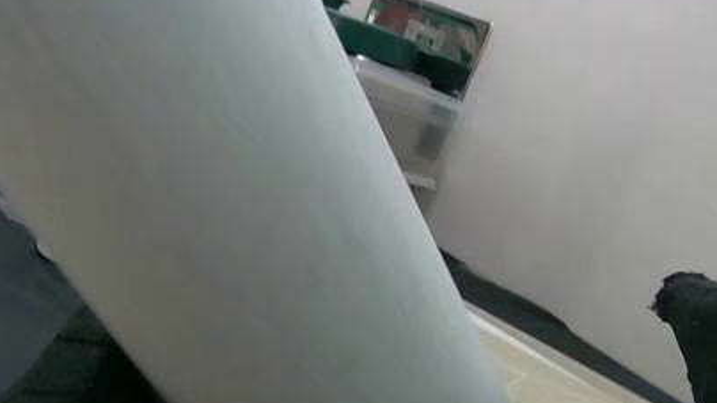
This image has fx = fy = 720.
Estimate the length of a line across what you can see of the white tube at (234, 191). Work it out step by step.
Physical size ≈ 3.0 cm
Edge pixels: (68, 271), (377, 124)
Apparent size = √((377 - 68)² + (271 - 124)²) = 342 px
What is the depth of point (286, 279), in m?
0.059
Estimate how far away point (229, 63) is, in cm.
5.9
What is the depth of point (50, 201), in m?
0.061
